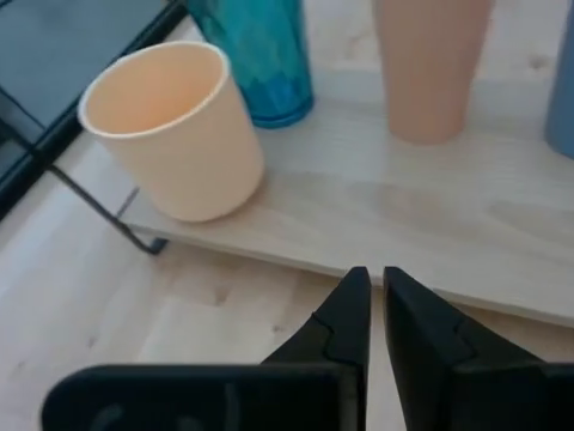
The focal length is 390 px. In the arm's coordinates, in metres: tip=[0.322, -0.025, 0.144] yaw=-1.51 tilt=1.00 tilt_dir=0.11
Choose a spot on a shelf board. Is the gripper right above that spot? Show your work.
Shelf board: at (548, 238)
Spot straight below the gripper: (381, 407)
Gap right in the picture ~ 0.108 m
Gap up in the picture ~ 0.082 m
Picture right, in the arm's axes = (cos(yaw), sin(yaw)) = (cos(-1.51), sin(-1.51)) = (0.061, -0.998)
Picture up, in the arm's axes = (-sin(yaw), cos(yaw)) = (0.998, 0.061)
Move = gap right * picture right + gap up * picture up = 0.108 * (0.061, -0.998) + 0.082 * (0.998, 0.061) = (0.088, -0.103) m
Goal = tip + move = (0.322, -0.025) + (0.088, -0.103) = (0.410, -0.128) m
Distance to move = sqrt(0.088**2 + (-0.103)**2) = 0.135 m
Lined up (within 0.02 m)? 0.135 >= 0.02, so no
